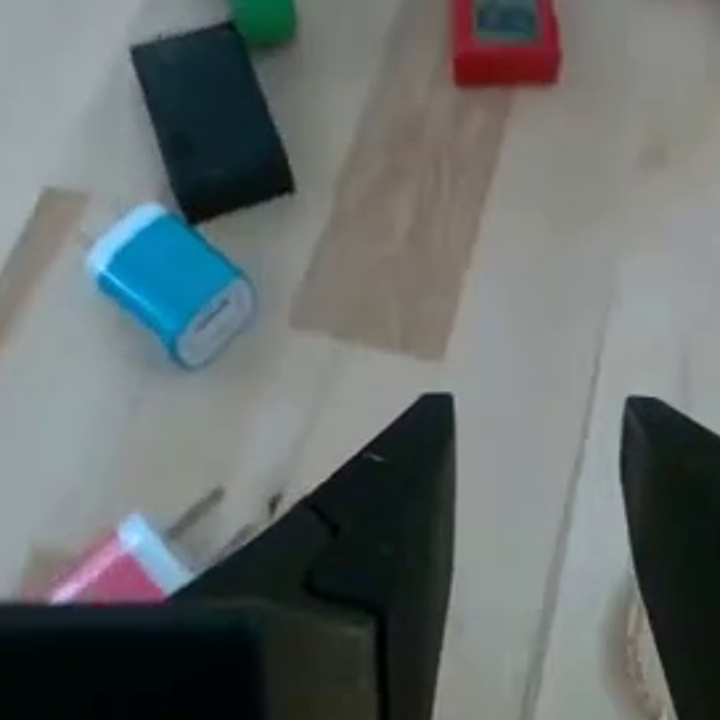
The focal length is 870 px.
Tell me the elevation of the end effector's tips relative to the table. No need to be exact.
about 5 inches
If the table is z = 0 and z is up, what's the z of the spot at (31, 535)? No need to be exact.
about 0 inches
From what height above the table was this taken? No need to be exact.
about 9 inches
